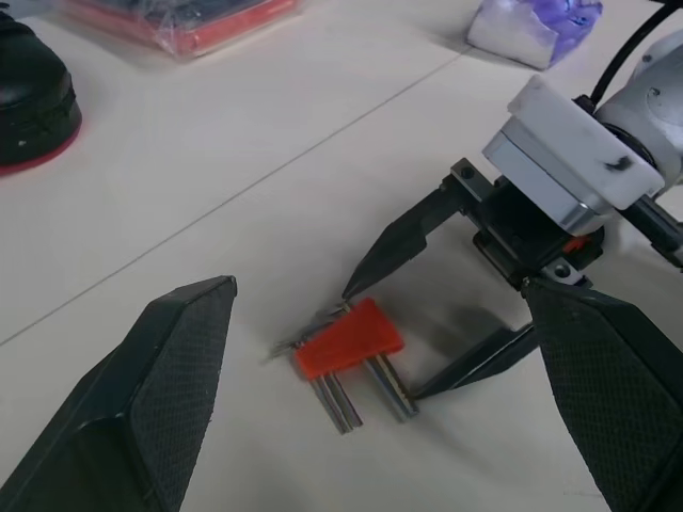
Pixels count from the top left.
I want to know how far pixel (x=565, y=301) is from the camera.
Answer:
8.3 centimeters
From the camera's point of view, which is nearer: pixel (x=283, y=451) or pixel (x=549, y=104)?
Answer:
pixel (x=549, y=104)
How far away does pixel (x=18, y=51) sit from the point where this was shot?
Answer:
27.3 centimeters
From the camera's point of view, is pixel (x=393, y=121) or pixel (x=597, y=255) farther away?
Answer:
pixel (x=393, y=121)
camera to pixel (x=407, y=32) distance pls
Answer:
46.8 centimeters
